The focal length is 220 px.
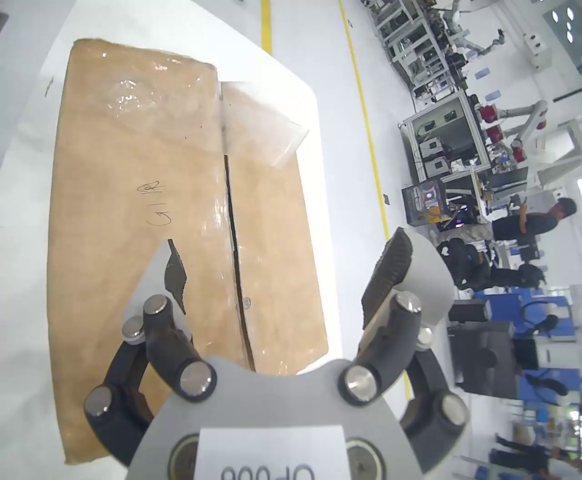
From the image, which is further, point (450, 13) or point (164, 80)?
point (450, 13)

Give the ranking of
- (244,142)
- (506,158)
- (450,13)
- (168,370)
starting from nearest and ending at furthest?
1. (168,370)
2. (244,142)
3. (506,158)
4. (450,13)

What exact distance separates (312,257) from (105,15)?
521mm

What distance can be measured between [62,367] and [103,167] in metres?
0.132

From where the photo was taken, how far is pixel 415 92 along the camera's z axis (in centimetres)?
448.4

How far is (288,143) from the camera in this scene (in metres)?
0.295

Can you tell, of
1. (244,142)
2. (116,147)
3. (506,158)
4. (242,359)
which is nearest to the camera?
(116,147)

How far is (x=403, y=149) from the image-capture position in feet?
10.255

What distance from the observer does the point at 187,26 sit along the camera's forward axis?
0.428 meters

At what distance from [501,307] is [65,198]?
14.872ft

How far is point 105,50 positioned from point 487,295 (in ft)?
15.194

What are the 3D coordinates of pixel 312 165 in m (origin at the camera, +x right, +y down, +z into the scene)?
(0.081, -0.184, 0.594)

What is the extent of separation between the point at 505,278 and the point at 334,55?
9.822 feet

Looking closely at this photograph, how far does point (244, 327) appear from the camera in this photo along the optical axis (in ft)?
0.636

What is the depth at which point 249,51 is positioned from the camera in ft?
1.746

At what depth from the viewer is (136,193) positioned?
0.541ft

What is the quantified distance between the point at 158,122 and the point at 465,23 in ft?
22.677

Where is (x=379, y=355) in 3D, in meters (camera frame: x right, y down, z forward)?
(0.029, 0.037, 0.064)

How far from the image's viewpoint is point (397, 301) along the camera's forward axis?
76mm

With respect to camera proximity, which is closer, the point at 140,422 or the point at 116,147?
the point at 140,422

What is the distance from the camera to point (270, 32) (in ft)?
5.357

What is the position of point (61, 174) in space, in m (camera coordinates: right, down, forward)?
(-0.150, -0.040, 0.140)

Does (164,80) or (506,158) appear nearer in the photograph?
(164,80)
